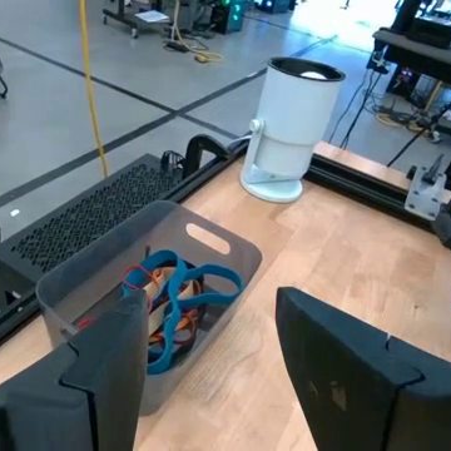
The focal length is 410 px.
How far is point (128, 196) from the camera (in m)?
1.05
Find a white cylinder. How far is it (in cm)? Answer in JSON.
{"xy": [303, 82], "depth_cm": 51.9}
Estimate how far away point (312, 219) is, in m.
0.61
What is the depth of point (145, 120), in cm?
275.4
